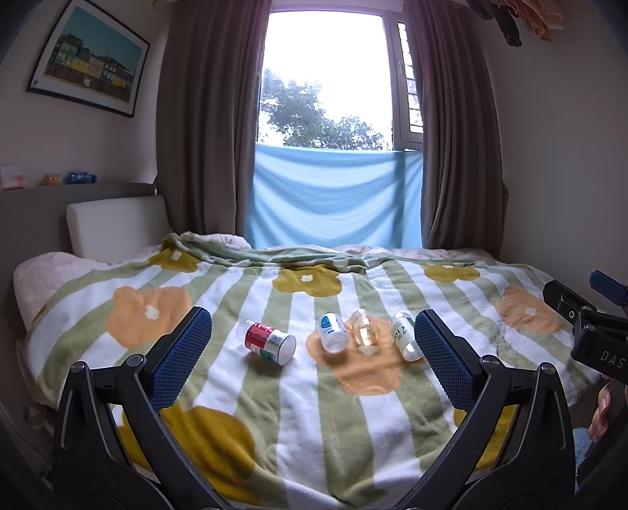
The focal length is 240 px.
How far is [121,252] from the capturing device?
79.2cm

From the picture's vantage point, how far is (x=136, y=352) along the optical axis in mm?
364

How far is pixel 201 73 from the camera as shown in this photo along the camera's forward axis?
3.386 feet

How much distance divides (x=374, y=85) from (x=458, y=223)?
1034 millimetres

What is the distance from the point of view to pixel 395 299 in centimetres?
71.8

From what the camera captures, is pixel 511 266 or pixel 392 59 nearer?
pixel 511 266

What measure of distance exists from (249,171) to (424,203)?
3.378 ft

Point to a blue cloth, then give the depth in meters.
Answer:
(334, 200), 1.429 meters

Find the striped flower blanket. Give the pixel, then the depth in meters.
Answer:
[298, 424], 0.293 meters

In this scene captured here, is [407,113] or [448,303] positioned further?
[407,113]

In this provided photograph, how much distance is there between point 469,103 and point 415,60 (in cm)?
43.5

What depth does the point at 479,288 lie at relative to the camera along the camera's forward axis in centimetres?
68.4

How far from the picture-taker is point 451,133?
1.142 m

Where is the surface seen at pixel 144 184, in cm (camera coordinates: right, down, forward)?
(-93.6, -31.0, 106.9)

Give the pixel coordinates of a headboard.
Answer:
(41,217)

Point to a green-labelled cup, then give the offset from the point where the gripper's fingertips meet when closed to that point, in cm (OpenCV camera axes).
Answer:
(404, 336), offset (18.8, 16.4, 31.9)

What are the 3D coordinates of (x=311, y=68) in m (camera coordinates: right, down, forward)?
(-0.019, -1.117, 1.281)

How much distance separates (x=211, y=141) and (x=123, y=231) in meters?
0.636

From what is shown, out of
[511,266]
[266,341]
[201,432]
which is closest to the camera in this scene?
[201,432]

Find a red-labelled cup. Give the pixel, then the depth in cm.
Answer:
(269, 342), 43.9 cm

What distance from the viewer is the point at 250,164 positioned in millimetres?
1258

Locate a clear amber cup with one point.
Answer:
(365,328)

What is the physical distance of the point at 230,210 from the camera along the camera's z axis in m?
1.222
